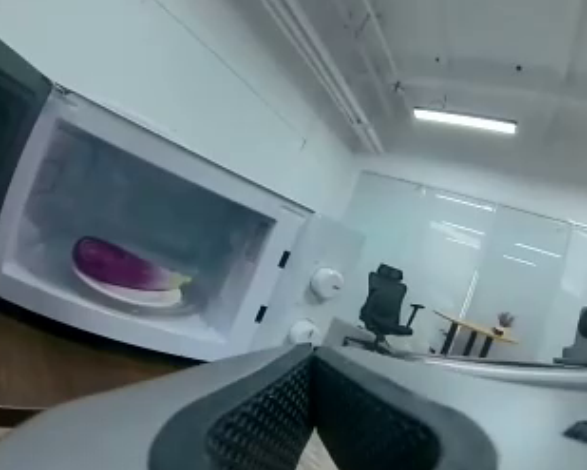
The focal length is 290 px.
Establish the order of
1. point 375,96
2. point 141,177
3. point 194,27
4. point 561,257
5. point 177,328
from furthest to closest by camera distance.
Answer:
point 375,96
point 561,257
point 194,27
point 141,177
point 177,328

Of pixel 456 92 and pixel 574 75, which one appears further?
pixel 456 92

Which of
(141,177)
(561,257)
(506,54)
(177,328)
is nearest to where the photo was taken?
(177,328)

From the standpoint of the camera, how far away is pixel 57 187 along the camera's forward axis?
40.7 cm

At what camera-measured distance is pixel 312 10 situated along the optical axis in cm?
244.0

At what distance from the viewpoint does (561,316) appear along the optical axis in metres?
2.69

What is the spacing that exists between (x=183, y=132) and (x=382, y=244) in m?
2.95

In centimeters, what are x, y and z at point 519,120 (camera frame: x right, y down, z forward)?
(318.9, -154.3, 314.2)

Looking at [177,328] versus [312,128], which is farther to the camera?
[312,128]

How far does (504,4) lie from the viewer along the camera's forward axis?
1839 mm

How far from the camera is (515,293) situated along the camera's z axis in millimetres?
3026

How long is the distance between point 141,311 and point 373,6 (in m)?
3.67

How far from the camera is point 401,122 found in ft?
13.86

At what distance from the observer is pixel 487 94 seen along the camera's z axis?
116.54 inches

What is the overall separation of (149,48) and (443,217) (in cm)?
387.9

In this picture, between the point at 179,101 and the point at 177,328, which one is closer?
the point at 177,328

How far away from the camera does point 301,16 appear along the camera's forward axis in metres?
2.19

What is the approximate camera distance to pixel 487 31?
7.338 feet

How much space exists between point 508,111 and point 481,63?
0.86 metres

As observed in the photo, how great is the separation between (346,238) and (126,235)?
42.3 centimetres

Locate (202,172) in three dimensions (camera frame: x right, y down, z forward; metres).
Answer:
(-0.103, -0.069, 0.312)

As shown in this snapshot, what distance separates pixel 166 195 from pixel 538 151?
4655mm

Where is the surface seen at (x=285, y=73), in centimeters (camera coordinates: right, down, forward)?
(-11.3, -184.1, 297.6)
